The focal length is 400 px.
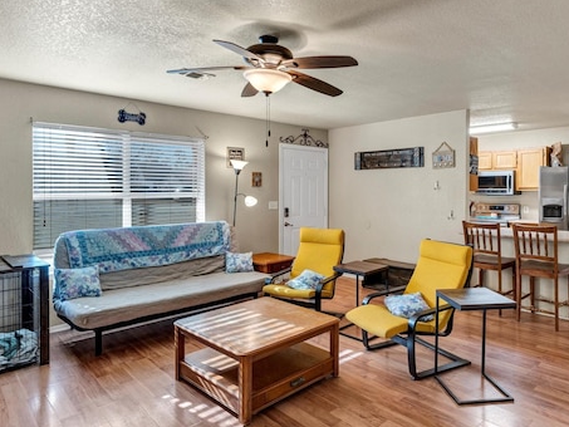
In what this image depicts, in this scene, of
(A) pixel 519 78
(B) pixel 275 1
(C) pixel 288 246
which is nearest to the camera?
(B) pixel 275 1

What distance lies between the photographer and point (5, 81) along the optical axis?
4.00 m

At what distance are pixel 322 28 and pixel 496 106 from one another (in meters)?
3.14

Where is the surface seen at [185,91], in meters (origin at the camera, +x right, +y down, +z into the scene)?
(-1.01, -1.27, 4.27)

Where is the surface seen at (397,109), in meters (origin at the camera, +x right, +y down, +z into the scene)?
(1.48, -1.34, 5.09)

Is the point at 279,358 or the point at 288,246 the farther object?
the point at 288,246

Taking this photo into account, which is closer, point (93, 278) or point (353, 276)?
point (93, 278)

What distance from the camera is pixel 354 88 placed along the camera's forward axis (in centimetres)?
405

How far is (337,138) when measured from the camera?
6.66m

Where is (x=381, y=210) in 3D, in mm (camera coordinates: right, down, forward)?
(1506, -49, 6091)

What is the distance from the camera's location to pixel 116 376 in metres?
3.21

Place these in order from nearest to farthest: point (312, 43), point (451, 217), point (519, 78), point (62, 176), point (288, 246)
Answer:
point (312, 43)
point (519, 78)
point (62, 176)
point (451, 217)
point (288, 246)

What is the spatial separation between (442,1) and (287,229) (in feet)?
14.4

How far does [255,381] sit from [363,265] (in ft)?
7.02

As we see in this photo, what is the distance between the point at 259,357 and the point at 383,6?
2.24 meters

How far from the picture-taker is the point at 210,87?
4.07m

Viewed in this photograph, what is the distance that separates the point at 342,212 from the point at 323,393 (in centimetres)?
412

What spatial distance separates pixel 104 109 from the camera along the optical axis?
14.9ft

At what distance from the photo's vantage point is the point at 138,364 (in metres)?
3.42

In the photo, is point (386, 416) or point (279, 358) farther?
point (279, 358)

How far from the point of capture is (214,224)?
16.5 ft

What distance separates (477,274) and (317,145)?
10.5ft

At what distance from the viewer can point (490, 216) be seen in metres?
7.06
